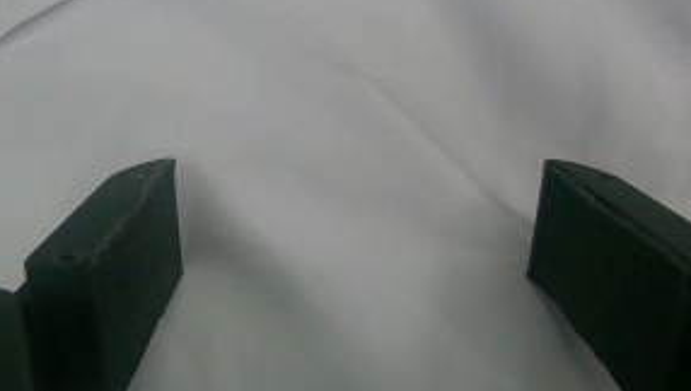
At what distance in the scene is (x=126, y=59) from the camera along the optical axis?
11.8 centimetres

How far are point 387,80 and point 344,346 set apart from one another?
0.209ft

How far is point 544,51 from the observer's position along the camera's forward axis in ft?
0.376

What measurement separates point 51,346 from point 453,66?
9.0 centimetres

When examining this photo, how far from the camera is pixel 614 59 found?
117mm

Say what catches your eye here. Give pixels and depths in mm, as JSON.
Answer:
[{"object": "white fabric", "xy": [428, 27], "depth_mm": 129}]

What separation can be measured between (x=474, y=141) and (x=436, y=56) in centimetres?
2.4

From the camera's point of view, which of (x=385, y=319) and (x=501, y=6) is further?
(x=501, y=6)

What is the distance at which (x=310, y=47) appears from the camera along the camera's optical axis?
122mm

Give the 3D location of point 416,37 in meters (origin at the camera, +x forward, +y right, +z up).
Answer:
(0.128, 0.017, 0.039)

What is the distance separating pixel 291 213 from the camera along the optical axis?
0.094 meters

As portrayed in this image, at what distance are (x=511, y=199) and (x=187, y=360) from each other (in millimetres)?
64

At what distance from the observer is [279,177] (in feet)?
0.313

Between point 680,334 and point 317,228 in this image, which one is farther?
point 317,228

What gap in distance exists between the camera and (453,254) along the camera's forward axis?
9.6cm

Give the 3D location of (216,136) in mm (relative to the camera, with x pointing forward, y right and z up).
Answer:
(97, -24, 11)

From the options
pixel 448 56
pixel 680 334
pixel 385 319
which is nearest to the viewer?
pixel 680 334

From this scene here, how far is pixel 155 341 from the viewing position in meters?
0.085
